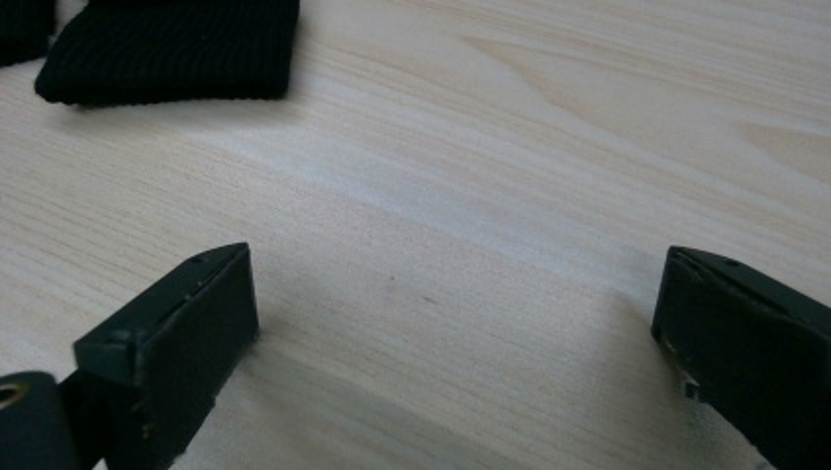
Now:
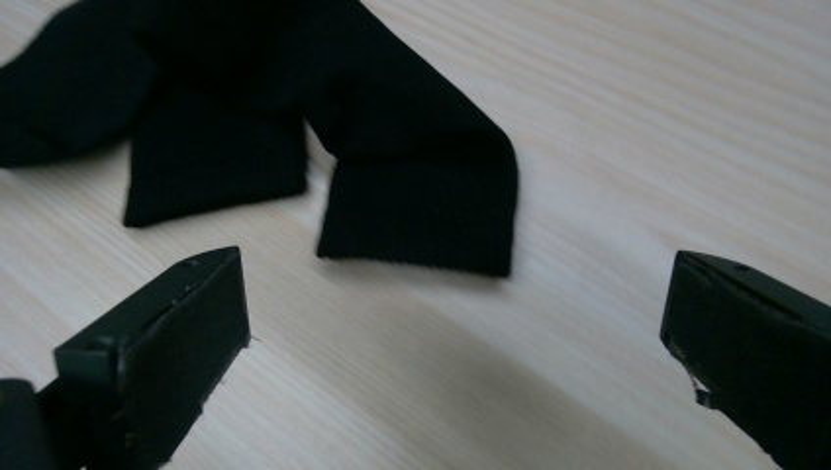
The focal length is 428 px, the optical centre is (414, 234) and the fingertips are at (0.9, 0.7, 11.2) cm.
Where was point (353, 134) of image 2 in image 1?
out of view
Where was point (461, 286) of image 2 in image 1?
[239, 116]
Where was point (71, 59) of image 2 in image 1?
out of view
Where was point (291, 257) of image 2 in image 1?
[18, 118]
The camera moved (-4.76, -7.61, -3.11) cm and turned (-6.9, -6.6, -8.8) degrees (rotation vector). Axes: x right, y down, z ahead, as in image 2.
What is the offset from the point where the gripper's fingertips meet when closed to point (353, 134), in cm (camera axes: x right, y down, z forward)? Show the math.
In image 1: out of view, so can't triangulate
Depth by eye ≈ 17.9 cm
Right of the camera = (x - centre x) × depth / focal length = (353 - 414) × 17.9 / 428 = -2.6 cm
Down from the camera = (y - centre y) × depth / focal length = (134 - 234) × 17.9 / 428 = -4.2 cm
From the fingertips = (right, down, depth) - fingertips = (-2.6, -4.2, 17.9) - (0.9, 0.7, 11.2) = (-3.5, -4.9, 6.7) cm
Would the fingertips close on that exact spot? no
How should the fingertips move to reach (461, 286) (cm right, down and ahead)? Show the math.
In image 1: (239, 116)
Lens distortion: small
Corrected for the turn = (239, 116) rotated by (6.9, 6.6, 8.8) degrees = (312, 42)
Parallax in y = 42 - 286 = -244 px
Pixels from centre = 42 - 234 = -192 px
Depth = (focal length × move down - pixels from centre × move ahead) / parallax = (428 × (-7.61) - (-192) × (-3.11)) / (-244) = (-3257.08 - 597.12) / (-244) = -3854.2 / (-244) = 15.8 cm
Right of the camera = (x - centre x) × depth / focal length = (461 - 414) × 15.8 / 428 = 1.7 cm
Down from the camera = (y - centre y) × depth / focal length = (286 - 234) × 15.8 / 428 = 1.9 cm
From the fingertips = (right, down, depth) - fingertips = (1.7, 1.9, 15.8) - (0.9, 0.7, 11.2) = (0.8, 1.2, 4.6) cm
Would the fingertips close on that exact spot? no
